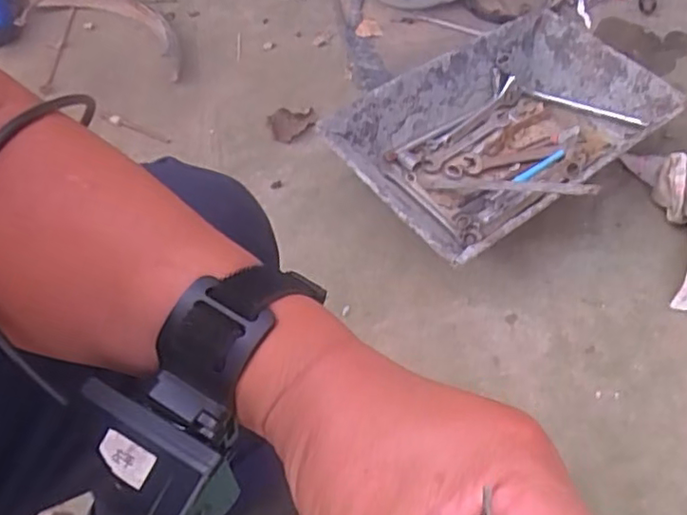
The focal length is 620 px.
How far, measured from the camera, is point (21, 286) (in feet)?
0.866

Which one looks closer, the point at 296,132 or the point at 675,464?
the point at 675,464

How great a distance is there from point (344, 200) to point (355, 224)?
41mm

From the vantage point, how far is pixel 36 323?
0.900ft

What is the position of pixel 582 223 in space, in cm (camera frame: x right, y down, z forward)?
(33.9, -4.8, 84.5)

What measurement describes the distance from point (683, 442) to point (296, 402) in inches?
24.61

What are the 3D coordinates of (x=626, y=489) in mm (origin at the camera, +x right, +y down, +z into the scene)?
(306, 250, 657)

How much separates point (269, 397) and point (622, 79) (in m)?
0.830

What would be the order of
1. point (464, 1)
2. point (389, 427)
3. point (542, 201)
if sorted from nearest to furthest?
1. point (389, 427)
2. point (542, 201)
3. point (464, 1)

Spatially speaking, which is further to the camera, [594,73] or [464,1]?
[464,1]

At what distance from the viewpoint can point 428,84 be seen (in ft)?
3.052

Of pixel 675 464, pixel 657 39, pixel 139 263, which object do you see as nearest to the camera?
pixel 139 263

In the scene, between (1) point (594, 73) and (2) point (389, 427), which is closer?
(2) point (389, 427)

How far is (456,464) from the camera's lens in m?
0.192

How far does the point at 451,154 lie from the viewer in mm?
940

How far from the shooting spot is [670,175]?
0.789 metres

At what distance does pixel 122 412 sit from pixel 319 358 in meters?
0.080

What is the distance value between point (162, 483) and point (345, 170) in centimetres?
73.7

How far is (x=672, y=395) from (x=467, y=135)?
1.543 feet

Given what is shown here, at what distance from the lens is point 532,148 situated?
0.911m

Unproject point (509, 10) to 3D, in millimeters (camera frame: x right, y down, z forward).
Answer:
(309, -461, 1098)

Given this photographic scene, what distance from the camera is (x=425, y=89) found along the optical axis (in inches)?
36.64

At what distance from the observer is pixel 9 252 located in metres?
0.262
